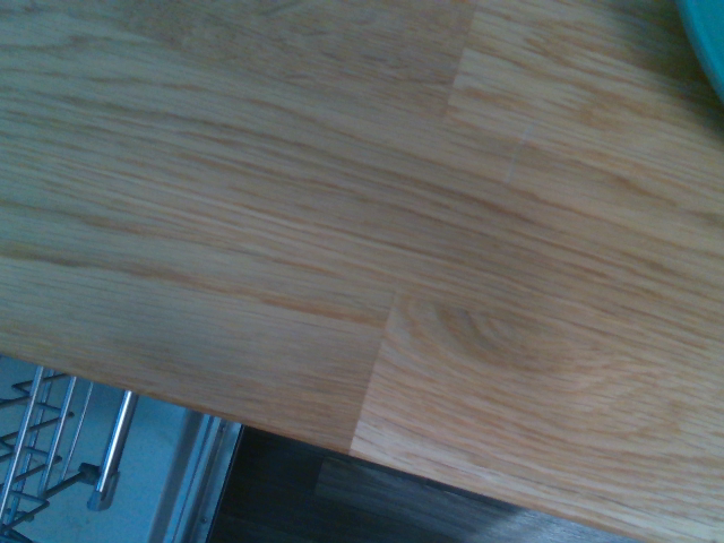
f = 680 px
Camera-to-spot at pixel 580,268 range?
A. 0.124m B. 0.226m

B. 0.226m

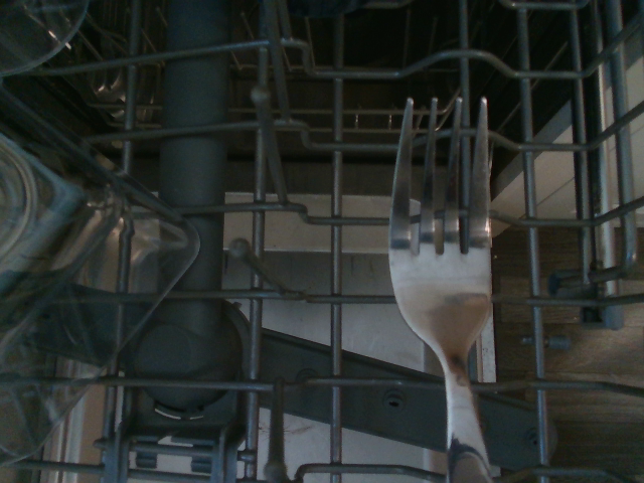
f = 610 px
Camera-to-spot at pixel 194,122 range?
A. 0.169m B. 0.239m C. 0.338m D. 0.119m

B. 0.239m

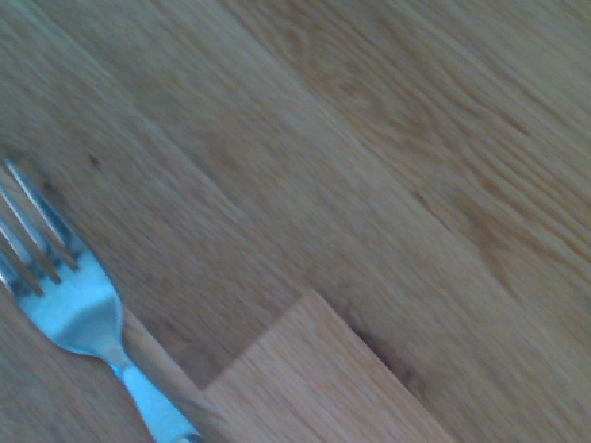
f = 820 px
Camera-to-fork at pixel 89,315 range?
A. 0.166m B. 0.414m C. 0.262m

C. 0.262m

